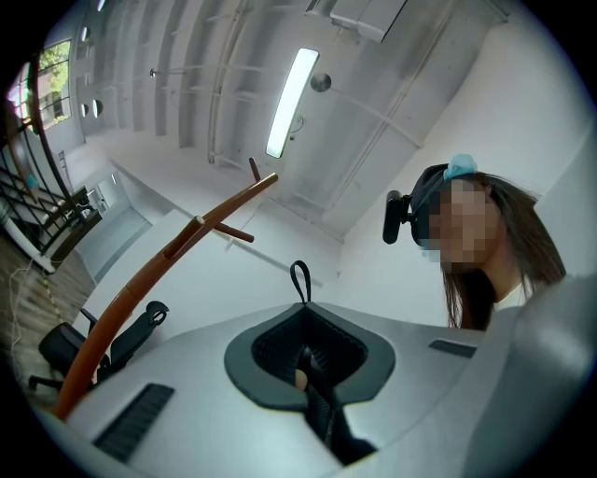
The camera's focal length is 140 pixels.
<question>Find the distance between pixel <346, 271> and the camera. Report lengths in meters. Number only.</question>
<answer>1.69</answer>
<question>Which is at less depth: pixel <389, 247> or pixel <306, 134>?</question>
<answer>pixel <389, 247></answer>
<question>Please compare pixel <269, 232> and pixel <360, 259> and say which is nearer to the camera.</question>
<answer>pixel <360, 259></answer>
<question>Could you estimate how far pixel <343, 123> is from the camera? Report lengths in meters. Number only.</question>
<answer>1.42</answer>
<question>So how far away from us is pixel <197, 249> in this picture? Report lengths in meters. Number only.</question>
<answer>1.31</answer>
